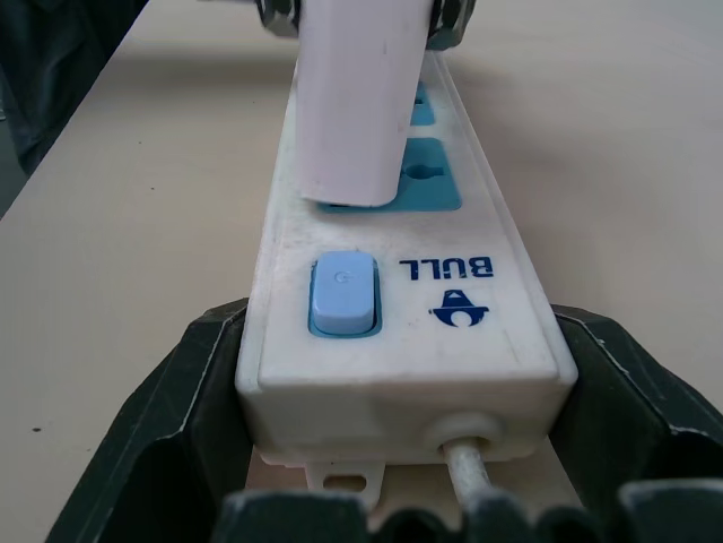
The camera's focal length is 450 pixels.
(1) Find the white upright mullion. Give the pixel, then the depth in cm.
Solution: White upright mullion not found.
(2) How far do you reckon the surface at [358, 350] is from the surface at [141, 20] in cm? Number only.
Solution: 32.3
